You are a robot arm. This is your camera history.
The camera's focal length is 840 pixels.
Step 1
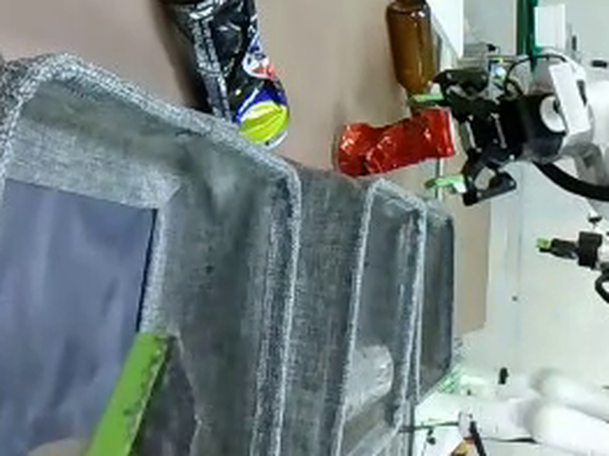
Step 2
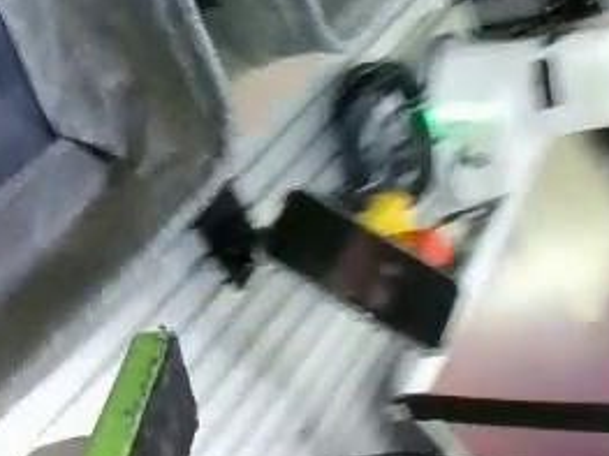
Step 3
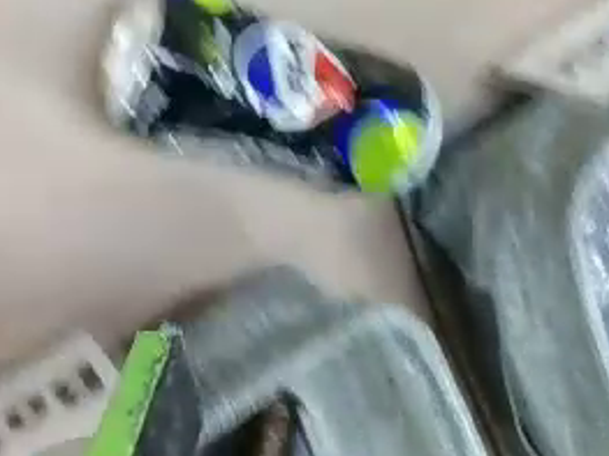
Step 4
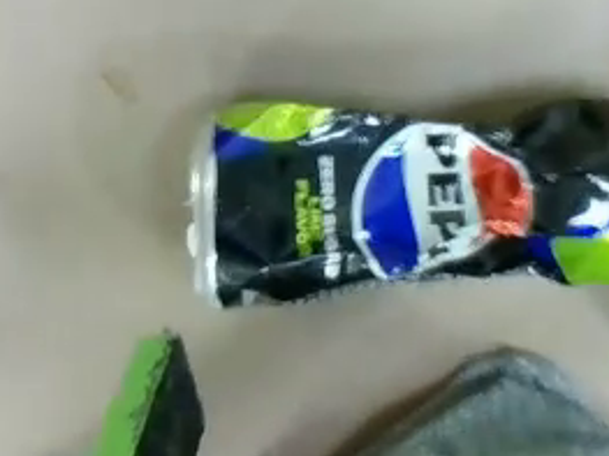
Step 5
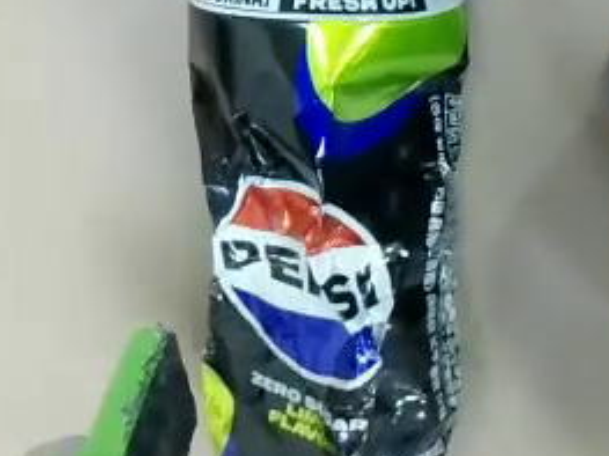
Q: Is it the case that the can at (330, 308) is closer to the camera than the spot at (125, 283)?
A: yes
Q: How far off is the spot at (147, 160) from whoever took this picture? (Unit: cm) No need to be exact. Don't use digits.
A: twenty-one centimetres
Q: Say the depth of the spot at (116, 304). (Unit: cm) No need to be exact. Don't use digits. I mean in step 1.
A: forty-five centimetres
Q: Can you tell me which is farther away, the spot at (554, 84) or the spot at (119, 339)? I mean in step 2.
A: the spot at (554, 84)
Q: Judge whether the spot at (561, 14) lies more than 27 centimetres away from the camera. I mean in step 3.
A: yes
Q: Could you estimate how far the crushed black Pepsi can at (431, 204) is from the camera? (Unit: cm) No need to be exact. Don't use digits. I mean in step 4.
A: twenty-two centimetres
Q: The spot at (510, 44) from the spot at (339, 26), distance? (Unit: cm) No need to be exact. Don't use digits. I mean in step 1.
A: one hundred seventy-three centimetres
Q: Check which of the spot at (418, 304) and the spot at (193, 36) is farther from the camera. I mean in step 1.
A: the spot at (418, 304)
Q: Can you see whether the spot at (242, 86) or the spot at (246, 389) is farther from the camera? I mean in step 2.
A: the spot at (246, 389)
